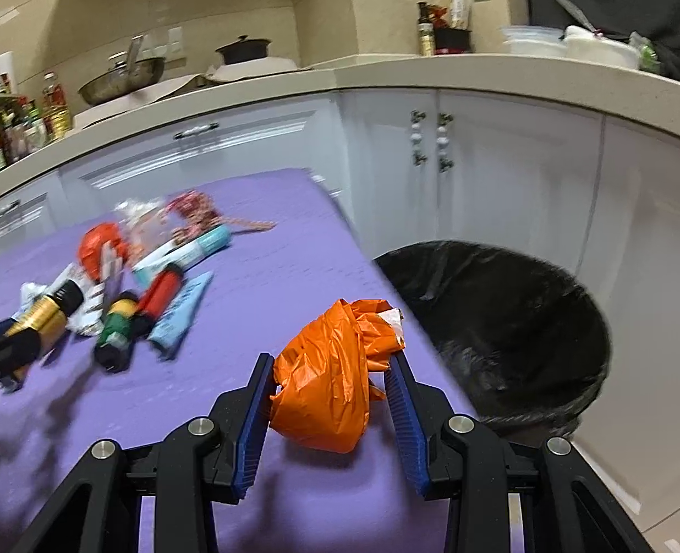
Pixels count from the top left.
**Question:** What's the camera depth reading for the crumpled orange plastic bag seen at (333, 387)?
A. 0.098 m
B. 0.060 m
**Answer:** A

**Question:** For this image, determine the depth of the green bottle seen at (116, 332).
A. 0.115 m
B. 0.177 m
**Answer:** B

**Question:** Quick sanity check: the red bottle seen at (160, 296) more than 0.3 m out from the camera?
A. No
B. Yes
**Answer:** A

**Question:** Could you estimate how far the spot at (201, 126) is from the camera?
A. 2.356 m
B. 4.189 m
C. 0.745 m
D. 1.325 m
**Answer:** C

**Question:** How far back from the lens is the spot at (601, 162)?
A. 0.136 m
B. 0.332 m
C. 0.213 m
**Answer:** B

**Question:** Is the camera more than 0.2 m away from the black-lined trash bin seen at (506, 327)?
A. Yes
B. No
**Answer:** A

